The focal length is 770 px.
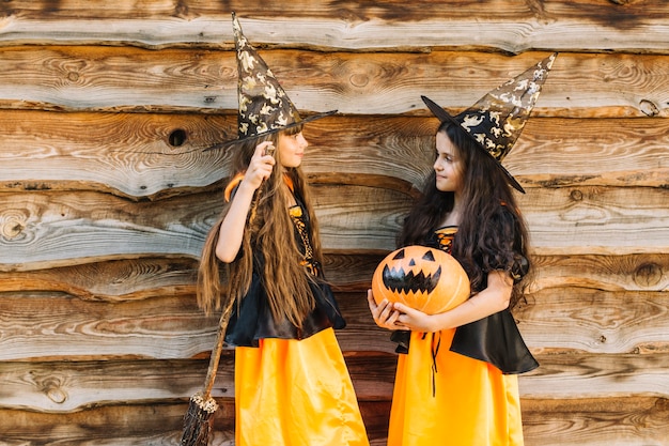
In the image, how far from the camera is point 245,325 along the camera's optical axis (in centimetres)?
271

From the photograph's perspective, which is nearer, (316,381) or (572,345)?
(316,381)

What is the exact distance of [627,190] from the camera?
129 inches

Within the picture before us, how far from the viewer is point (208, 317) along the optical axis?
314 cm

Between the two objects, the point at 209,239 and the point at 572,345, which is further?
the point at 572,345

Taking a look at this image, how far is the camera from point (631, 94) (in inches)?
126

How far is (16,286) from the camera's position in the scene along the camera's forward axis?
10.1 feet

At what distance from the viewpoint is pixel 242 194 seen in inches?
103

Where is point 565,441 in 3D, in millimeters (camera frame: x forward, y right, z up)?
(3342, 999, -941)

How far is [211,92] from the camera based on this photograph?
309cm

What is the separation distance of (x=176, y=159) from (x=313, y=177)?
0.55m

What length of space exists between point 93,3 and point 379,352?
5.94ft

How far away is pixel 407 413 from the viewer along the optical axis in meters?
2.68

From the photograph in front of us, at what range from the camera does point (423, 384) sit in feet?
8.80

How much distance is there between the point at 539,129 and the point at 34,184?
206 cm

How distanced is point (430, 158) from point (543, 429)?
50.0 inches

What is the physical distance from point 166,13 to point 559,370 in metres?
2.20

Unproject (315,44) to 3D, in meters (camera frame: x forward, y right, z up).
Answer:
(3.09, -0.07, 0.71)

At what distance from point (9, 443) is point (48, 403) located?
24 centimetres

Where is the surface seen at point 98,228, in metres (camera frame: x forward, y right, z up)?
(3.10, -0.94, -0.02)
